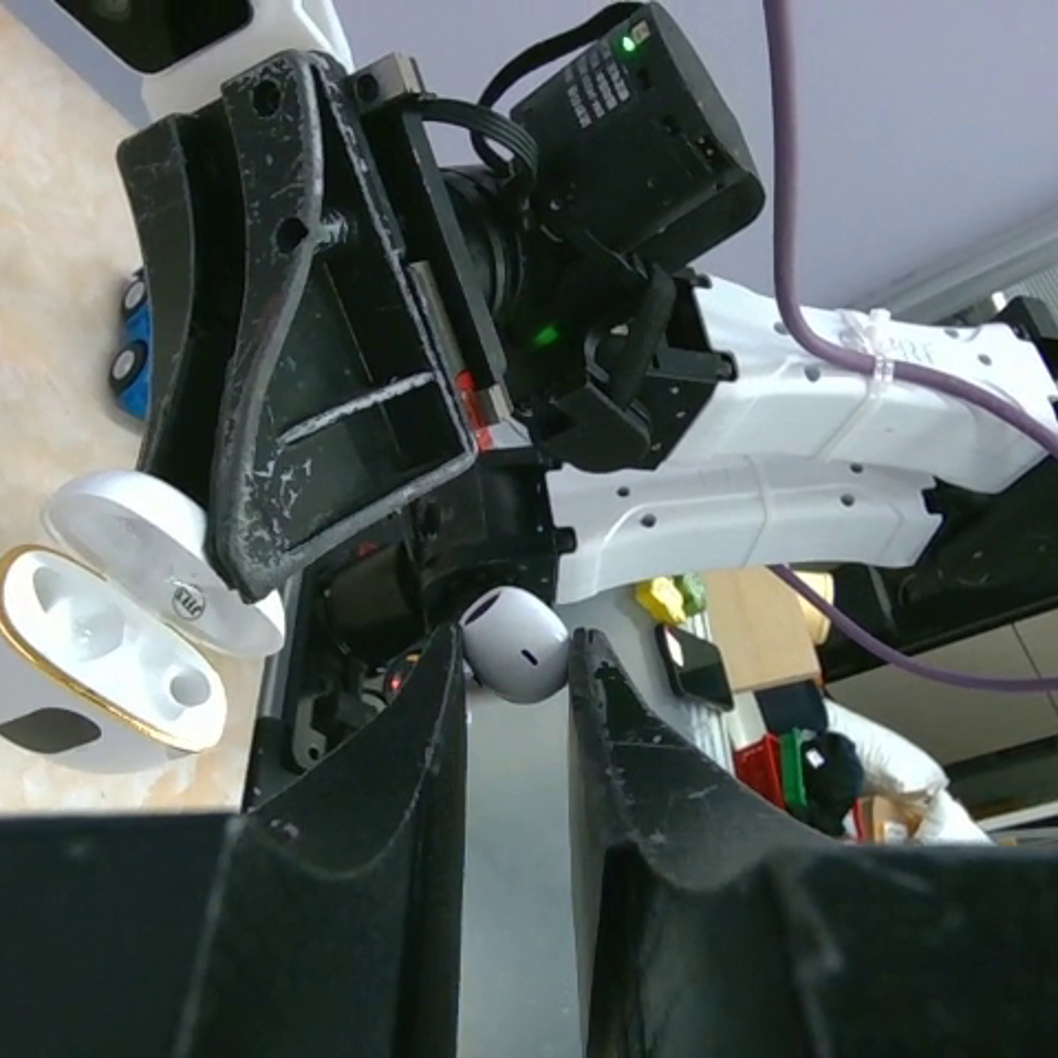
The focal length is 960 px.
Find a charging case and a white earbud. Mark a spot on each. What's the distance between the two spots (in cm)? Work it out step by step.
Charging case: at (62, 640), depth ~ 16.0 cm
White earbud: at (516, 638), depth ~ 14.5 cm
Gap across the image ~ 7.7 cm
Depth gap = 16.0 - 14.5 = 1.5 cm
Distance = sqrt(gap across the image**2 + depth gap**2) = sqrt(7.7**2 + 1.5**2) = 7.8 cm
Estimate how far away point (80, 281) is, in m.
0.48
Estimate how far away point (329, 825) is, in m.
0.08
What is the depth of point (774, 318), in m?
0.38
